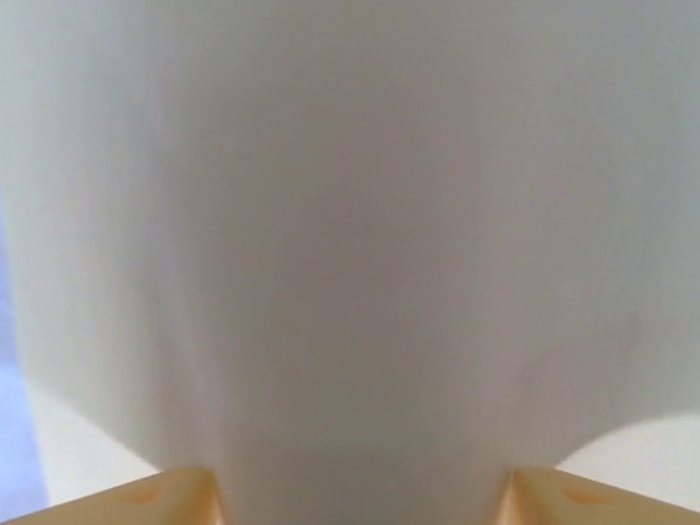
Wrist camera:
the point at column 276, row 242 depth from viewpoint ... 3.9 inches
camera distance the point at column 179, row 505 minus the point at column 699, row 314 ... -0.9 inches
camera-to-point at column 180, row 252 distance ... 4.0 inches
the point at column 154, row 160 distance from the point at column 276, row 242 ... 1.0 inches
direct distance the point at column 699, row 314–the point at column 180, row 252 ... 3.6 inches
